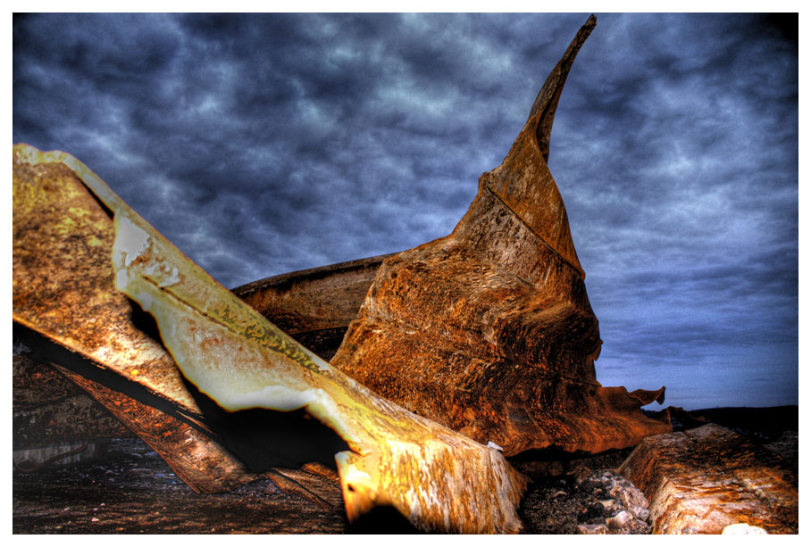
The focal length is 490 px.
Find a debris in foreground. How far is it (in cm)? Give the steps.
Location: (250, 360)
Edge pixels: (14, 199), (514, 531)
Size in the image = sqrt((514 - 14)^2 + (531 - 199)^2) = 600 px
Physical size: about 220.0 cm
Distance from the camera = focal length * physical size / size in the image = 490 * 220.0 / 600 = 179.7 cm
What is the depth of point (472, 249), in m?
2.683
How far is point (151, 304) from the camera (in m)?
1.709
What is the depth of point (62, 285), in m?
1.647
